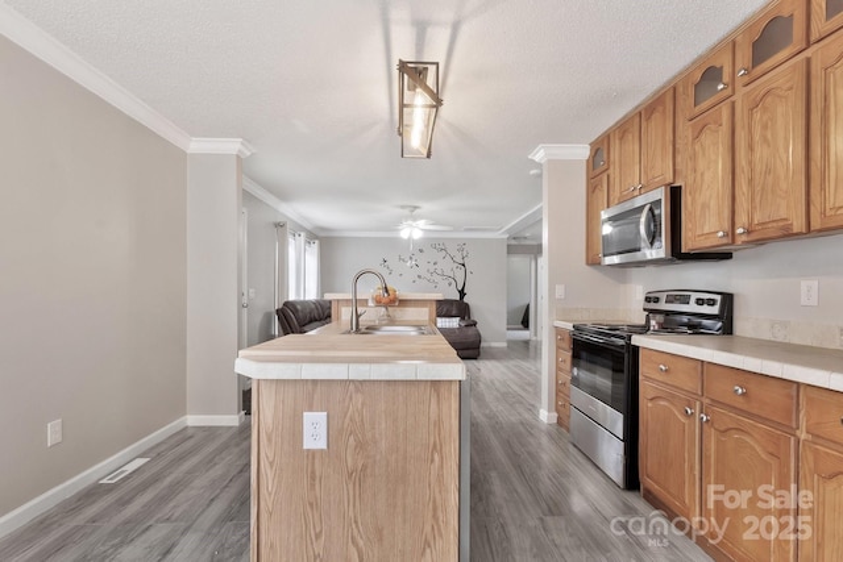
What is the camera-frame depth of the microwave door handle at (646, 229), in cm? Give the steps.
Edge pixels: (647, 204), (647, 249)
Real size across the view ≈ 28.4 cm
Apparent size = 249 - 204 = 45 px
Focal length ≈ 400 px
Depth = focal length * real size / apparent size = 400 * 28.4 / 45 = 252.4 cm
